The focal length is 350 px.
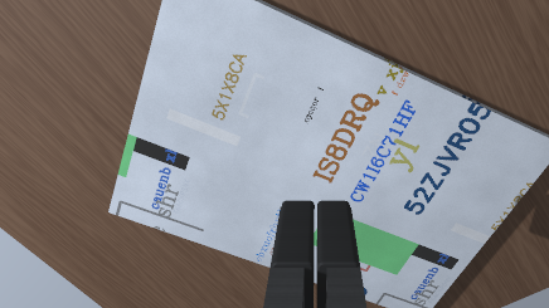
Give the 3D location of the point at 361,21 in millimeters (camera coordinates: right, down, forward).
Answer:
(48, -72, 179)

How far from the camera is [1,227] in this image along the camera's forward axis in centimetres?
27.8

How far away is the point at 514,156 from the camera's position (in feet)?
0.610

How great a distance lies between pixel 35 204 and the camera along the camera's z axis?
10.42 inches

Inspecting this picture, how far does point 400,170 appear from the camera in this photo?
0.656 ft

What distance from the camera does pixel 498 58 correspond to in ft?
0.580

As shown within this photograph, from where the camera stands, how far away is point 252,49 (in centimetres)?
18.0

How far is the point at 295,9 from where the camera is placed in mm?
182

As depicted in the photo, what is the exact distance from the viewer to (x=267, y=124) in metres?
0.198

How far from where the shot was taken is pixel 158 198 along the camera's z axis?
231 millimetres
